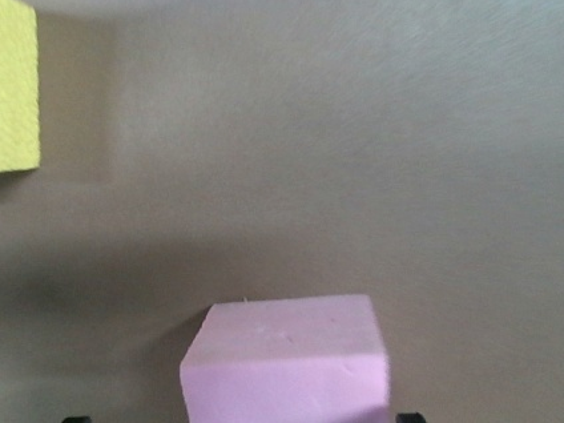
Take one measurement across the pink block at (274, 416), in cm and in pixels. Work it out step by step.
Real size ≈ 6.0 cm
Edge pixels: (189, 420), (387, 413)
Size in pixels = √((387 − 189)² + (420 − 413)²) = 198 px
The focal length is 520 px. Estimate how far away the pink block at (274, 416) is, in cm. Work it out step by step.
Distance from the camera = focal length × real size / size in pixels = 520 × 6.0 / 198 = 15.8 cm
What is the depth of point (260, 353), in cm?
16.1
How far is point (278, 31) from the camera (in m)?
0.195
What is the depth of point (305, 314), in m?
0.193
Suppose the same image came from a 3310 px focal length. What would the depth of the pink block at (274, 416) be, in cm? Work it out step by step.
Distance from the camera = focal length × real size / size in pixels = 3310 × 6.0 / 198 = 100.3 cm
